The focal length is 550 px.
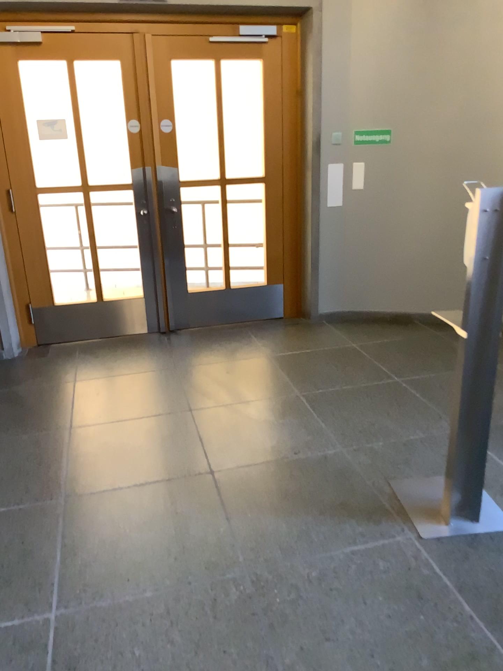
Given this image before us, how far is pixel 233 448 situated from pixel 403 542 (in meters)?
1.02

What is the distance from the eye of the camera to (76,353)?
13.9 feet

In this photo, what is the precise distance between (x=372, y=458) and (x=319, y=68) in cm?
303

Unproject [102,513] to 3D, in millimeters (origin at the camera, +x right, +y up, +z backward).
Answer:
(-647, -810, -2422)

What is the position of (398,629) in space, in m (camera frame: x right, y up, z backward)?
(0.49, -0.99, -1.82)

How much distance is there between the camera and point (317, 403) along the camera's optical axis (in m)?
3.36

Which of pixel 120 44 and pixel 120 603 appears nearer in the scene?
pixel 120 603

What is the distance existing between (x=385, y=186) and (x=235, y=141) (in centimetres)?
125

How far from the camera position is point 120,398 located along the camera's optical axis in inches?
138

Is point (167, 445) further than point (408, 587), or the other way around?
point (167, 445)

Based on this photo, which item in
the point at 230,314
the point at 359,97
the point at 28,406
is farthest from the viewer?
the point at 230,314

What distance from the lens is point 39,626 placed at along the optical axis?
1.85 meters

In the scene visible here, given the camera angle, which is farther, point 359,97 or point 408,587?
point 359,97

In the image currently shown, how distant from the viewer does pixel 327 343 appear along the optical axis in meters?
4.28

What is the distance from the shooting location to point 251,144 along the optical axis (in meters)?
4.40

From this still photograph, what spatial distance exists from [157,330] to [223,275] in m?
0.72

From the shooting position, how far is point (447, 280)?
4527 mm

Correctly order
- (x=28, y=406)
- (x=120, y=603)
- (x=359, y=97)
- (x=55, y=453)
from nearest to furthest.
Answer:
1. (x=120, y=603)
2. (x=55, y=453)
3. (x=28, y=406)
4. (x=359, y=97)

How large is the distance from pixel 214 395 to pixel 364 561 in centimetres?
161

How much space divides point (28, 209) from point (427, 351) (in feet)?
10.2

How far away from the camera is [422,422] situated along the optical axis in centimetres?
310

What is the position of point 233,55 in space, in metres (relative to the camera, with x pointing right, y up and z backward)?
(-0.13, 2.04, -4.15)

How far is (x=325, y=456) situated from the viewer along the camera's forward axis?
9.22ft
